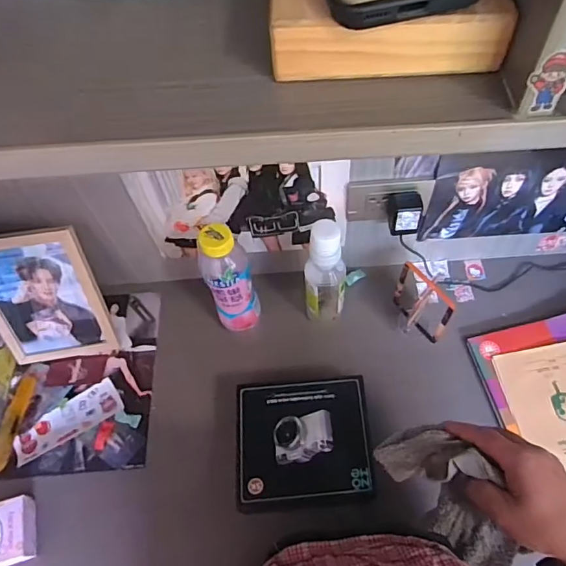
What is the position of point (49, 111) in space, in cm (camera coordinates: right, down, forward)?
(-16.9, -12.4, 37.8)

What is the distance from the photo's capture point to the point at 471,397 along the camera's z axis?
2.215 ft

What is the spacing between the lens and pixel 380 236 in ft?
2.436

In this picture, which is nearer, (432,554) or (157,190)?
(432,554)

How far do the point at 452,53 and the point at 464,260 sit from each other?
58.4 centimetres

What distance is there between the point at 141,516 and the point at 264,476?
182mm

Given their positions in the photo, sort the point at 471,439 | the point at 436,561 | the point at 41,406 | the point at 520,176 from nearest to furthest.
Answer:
1. the point at 436,561
2. the point at 471,439
3. the point at 520,176
4. the point at 41,406

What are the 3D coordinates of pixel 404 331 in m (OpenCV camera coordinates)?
(0.195, 0.078, 0.734)

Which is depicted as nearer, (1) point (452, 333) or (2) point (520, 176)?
(2) point (520, 176)

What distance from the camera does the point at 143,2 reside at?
356 millimetres

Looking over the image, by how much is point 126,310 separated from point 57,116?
0.459 meters

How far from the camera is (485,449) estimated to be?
41.3cm

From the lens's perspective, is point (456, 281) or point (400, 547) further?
point (456, 281)

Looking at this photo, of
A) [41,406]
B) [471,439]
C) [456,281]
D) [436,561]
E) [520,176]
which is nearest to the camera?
[436,561]

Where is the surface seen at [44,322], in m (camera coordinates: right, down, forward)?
(-0.344, 0.061, 0.724)

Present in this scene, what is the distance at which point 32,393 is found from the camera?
2.375 ft

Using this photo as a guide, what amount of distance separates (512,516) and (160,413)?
1.614 ft

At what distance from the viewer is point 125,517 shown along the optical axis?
630 mm

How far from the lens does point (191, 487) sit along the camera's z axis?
636 mm

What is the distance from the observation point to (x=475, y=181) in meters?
0.635

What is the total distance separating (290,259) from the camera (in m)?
0.774

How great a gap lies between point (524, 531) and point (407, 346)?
386 mm

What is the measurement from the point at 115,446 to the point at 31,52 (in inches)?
19.94
